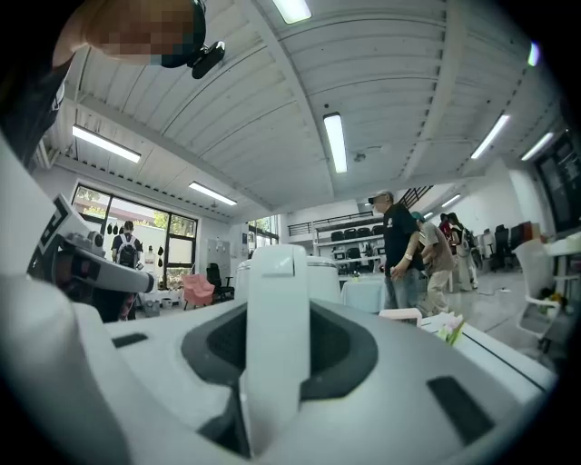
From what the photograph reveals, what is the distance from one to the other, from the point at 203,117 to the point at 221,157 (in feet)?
2.635

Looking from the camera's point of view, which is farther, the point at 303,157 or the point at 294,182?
the point at 294,182

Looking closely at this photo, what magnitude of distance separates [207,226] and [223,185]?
182.1 centimetres

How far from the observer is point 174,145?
5.166ft

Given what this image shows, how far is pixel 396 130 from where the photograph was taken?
1.528 m

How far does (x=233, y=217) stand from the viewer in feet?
15.956

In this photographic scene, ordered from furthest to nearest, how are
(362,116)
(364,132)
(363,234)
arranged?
(363,234), (364,132), (362,116)

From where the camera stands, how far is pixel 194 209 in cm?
366.7

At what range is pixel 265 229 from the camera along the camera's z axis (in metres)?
5.969

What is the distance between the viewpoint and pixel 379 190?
9.792 ft

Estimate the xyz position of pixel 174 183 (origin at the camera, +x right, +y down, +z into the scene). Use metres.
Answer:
(-2.464, -1.102, 2.514)

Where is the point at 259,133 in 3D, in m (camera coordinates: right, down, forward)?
(-0.361, -1.417, 1.723)

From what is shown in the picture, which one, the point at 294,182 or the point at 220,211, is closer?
the point at 294,182

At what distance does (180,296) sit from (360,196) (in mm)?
5546

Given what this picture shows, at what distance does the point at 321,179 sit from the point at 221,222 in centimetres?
359.9

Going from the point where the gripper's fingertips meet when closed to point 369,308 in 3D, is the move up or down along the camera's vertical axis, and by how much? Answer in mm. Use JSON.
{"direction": "down", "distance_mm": 1088}

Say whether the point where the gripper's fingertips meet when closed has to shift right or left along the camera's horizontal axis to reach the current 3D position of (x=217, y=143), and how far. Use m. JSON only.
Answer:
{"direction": "left", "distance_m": 1.017}

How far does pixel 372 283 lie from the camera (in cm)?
173.1

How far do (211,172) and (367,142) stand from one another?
281.0 centimetres

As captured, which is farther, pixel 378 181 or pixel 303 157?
pixel 378 181

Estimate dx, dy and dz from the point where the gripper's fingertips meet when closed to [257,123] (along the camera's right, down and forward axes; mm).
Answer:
(-353, -1517, 1438)

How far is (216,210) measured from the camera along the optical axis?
4.223m

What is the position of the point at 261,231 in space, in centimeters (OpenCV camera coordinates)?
(-95.7, -3.0, 581.4)

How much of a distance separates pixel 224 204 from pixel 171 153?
7.687 ft

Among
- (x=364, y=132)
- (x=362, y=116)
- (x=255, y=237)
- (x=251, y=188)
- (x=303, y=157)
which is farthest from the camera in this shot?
(x=255, y=237)

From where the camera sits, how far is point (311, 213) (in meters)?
6.830

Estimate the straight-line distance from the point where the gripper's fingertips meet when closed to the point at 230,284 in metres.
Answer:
4.612
